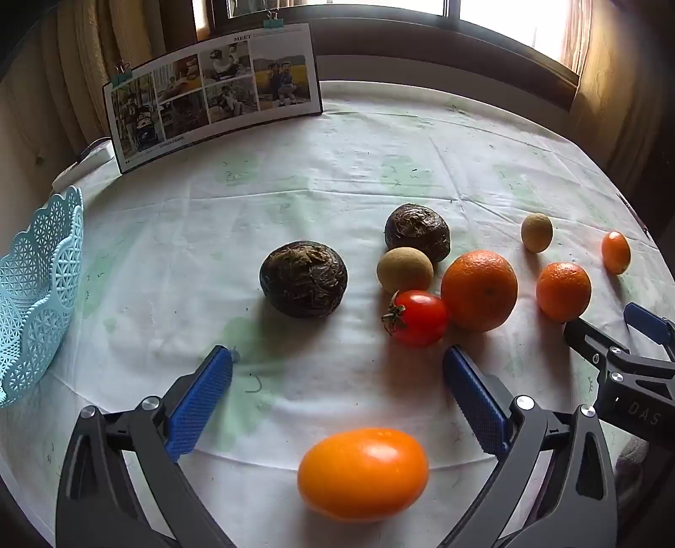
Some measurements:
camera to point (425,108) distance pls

Approximately 12.5 inches.

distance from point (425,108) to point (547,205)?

I get 9.3 inches.

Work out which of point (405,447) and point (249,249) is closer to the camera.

Point (405,447) is closer to the camera.

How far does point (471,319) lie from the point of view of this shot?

4.1 inches or so.

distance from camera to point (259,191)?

Depth: 7.5 inches.

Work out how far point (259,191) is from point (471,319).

Approximately 6.8 inches.

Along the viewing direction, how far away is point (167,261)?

5.9 inches, roughly.

